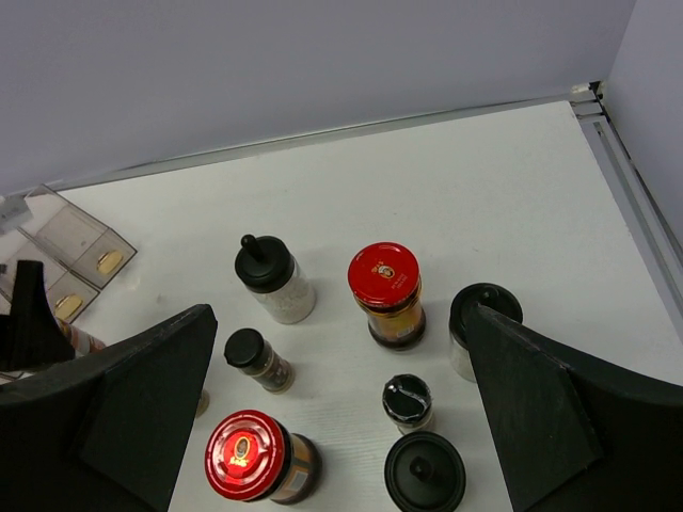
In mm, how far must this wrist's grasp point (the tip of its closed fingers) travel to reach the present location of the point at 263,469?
224

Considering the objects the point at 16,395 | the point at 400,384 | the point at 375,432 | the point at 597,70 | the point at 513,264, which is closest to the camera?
the point at 16,395

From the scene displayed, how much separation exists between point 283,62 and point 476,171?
322 mm

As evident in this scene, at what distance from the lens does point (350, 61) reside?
61.5 cm

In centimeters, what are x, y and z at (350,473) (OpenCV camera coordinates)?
(1.3, 22.1, 42.2)

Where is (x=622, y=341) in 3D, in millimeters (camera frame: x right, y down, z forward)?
(294, 90, 430)

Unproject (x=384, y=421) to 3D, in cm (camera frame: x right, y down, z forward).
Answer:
(4.9, 17.6, 44.1)

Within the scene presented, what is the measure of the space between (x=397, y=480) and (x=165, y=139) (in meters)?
0.666

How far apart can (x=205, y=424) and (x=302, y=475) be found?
161mm

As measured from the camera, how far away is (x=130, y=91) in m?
0.653

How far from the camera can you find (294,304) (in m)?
0.494

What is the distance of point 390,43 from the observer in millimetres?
590

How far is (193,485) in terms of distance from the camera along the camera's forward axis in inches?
17.68

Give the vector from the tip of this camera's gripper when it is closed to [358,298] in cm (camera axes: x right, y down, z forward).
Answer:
(1.8, 1.9, 23.1)

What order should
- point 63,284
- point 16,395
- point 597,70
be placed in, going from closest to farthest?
point 16,395 < point 63,284 < point 597,70

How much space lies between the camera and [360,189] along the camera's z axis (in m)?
0.619

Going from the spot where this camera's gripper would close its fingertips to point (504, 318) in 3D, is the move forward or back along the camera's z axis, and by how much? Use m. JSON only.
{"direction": "back", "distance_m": 0.026}

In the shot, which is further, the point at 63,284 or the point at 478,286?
the point at 63,284

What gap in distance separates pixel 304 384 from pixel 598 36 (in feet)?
2.016

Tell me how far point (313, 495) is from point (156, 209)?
503mm

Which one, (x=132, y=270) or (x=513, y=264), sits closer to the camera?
(x=513, y=264)

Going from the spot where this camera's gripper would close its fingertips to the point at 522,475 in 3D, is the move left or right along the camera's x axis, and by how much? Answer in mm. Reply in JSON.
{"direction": "right", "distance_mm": 45}

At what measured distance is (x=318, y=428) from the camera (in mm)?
453

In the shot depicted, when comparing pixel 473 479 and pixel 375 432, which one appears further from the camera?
pixel 375 432

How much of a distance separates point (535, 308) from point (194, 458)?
41.5 cm

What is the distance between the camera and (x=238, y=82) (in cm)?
64.4

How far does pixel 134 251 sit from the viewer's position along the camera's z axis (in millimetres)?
649
